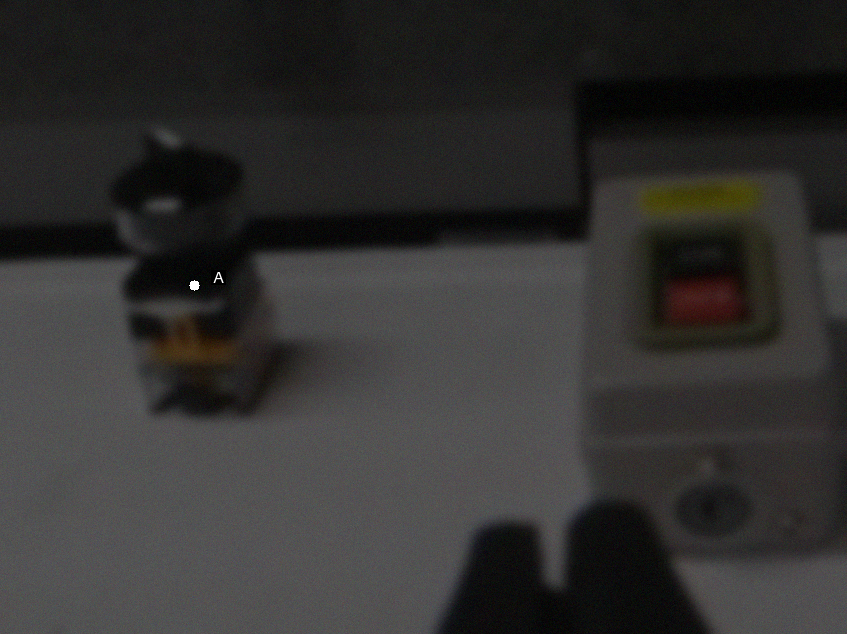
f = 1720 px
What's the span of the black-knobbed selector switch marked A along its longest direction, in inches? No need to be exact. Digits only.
3
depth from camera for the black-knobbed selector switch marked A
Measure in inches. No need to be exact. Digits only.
18
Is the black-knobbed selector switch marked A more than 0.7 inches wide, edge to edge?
yes
